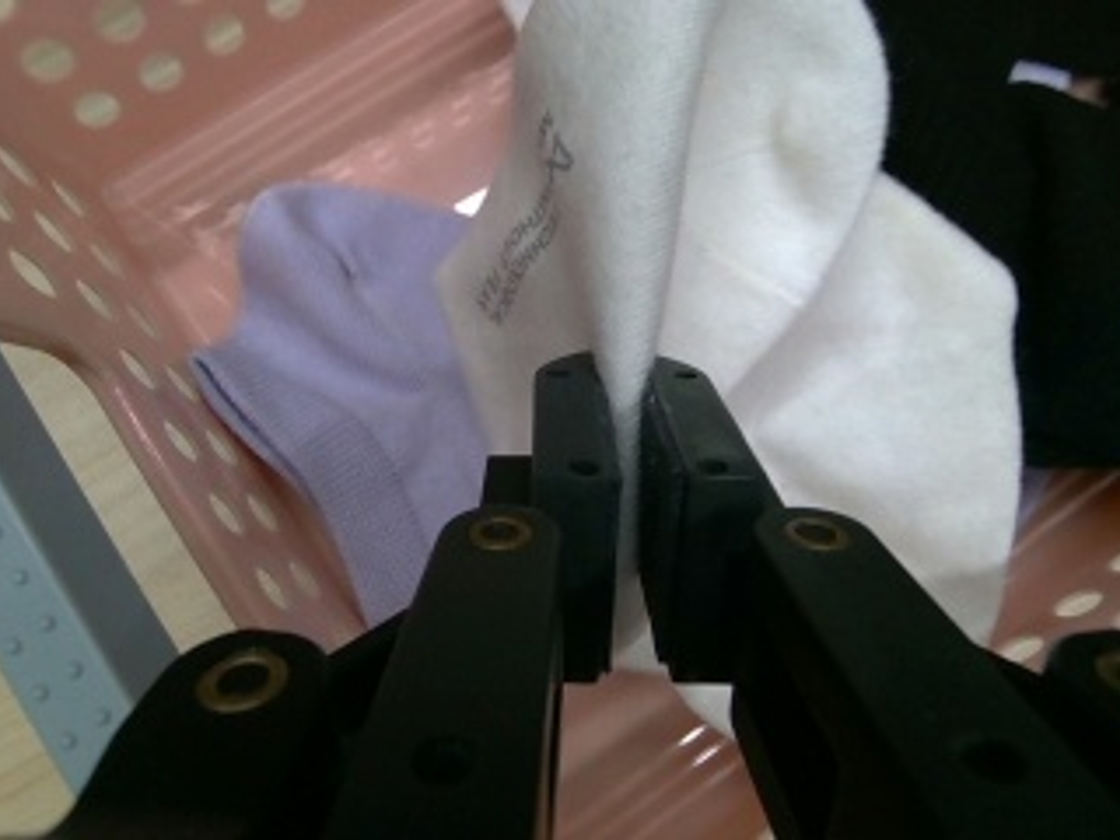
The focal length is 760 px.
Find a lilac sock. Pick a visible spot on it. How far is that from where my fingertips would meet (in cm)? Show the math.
Where the fingertips would meet: pixel (631, 433), depth ≈ 11.2 cm
Lilac sock: pixel (330, 376), depth ≈ 16.5 cm
Ahead = object depth - fingertip depth = 16.5 - 11.2 = 5.3 cm
Right of the fingertips ≈ -6.0 cm
Down from the fingertips ≈ -1.2 cm
Straight-line distance = √(ahead² + right² + down²) = √(5.3² + (-6.0)² + (-1.2)²) = 8.1 cm
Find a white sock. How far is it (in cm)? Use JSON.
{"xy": [733, 278], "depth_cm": 12.7}
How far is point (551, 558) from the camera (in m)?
0.072
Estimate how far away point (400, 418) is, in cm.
16.5
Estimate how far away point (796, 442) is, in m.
0.139
